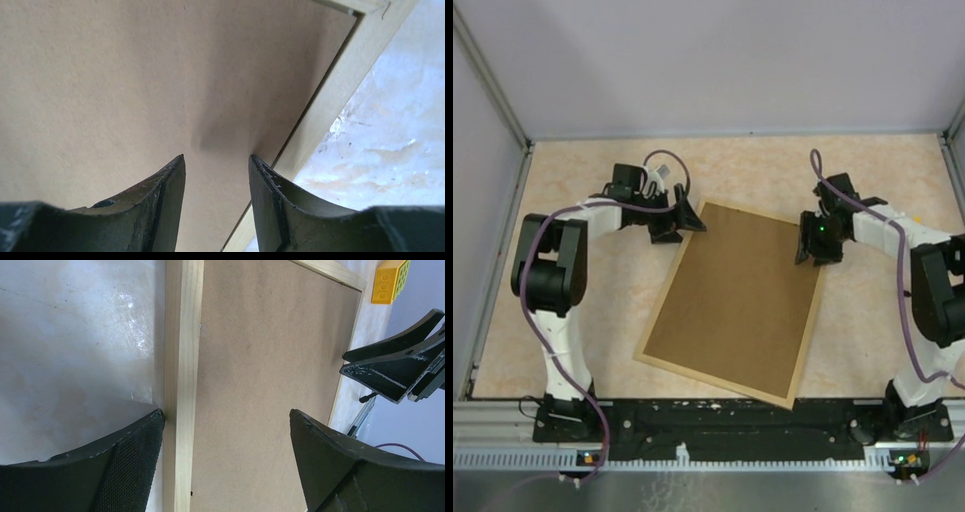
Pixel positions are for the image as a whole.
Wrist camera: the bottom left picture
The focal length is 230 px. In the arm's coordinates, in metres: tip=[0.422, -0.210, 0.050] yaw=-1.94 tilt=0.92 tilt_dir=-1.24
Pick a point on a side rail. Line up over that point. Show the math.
Side rail: pixel (181, 365)
Spot straight below the gripper: (202, 404)
Gap right in the picture ~ -0.021 m
Gap up in the picture ~ 0.035 m
Picture right, in the arm's axes = (cos(yaw), sin(yaw)) = (cos(-1.94), sin(-1.94)) = (-0.361, -0.933)
Picture up, in the arm's axes = (-sin(yaw), cos(yaw)) = (0.933, -0.361)
Move = gap right * picture right + gap up * picture up = -0.021 * (-0.361, -0.933) + 0.035 * (0.933, -0.361) = (0.040, 0.007) m
New position = tip + move = (0.422, -0.210) + (0.040, 0.007) = (0.462, -0.203) m
Distance to move = sqrt(0.040**2 + 0.007**2) = 0.041 m
Lined up already (within 0.02 m)? 0.041 >= 0.02, so no
